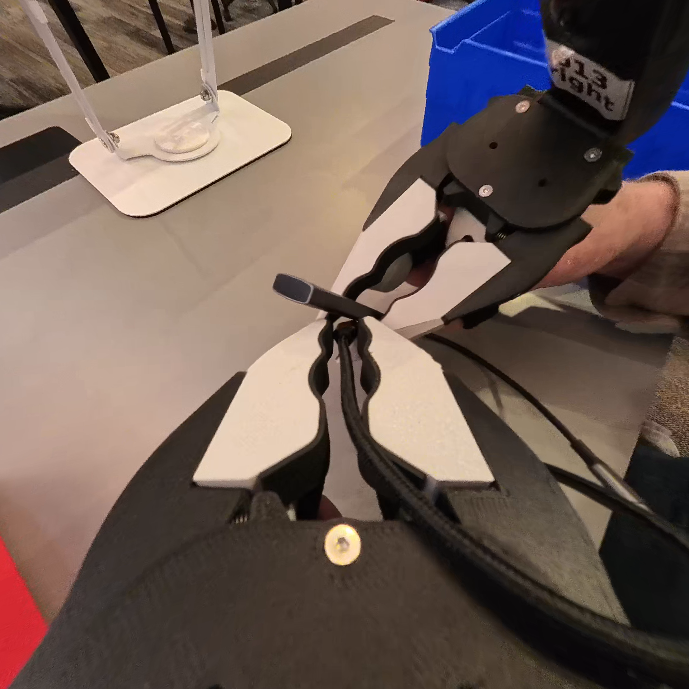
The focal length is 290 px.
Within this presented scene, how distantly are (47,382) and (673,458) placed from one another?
53.6 centimetres

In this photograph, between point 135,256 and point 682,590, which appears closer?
point 682,590

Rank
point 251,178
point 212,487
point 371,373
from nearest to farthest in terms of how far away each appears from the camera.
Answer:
point 212,487 < point 371,373 < point 251,178

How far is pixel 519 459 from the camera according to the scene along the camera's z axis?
2.63 inches

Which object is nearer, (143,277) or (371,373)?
(371,373)

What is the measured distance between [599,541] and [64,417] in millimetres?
361

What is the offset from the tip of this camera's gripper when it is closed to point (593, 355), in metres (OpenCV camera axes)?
(0.199, 0.020, 0.089)

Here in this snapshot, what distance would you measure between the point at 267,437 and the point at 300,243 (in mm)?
247

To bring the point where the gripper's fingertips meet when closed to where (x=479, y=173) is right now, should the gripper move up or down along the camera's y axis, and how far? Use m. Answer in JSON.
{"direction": "up", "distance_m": 0.073}

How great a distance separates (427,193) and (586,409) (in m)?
0.20

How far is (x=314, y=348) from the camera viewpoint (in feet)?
0.34

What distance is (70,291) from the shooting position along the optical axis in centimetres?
25.5

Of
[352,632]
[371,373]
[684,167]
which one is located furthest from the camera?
[684,167]

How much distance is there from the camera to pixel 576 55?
10.1 cm

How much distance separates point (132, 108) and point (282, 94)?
8.06 inches

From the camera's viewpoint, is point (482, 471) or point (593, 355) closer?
point (482, 471)

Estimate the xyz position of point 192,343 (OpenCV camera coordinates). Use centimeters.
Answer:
(-12.3, -0.1, 23.4)

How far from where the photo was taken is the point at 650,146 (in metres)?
0.23

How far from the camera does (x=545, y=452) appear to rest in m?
0.20

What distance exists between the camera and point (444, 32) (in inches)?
11.01

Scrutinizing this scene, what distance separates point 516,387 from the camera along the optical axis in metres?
0.22

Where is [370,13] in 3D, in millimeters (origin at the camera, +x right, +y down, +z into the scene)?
(50, -638, 556)

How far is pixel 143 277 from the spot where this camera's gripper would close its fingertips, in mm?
225

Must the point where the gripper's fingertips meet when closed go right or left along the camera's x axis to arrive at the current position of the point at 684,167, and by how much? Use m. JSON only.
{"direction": "right", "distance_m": 0.265}

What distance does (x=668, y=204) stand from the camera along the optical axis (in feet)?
0.52

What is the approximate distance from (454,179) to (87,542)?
29.3 centimetres

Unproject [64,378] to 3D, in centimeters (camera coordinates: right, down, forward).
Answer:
(-21.2, 2.5, 21.9)
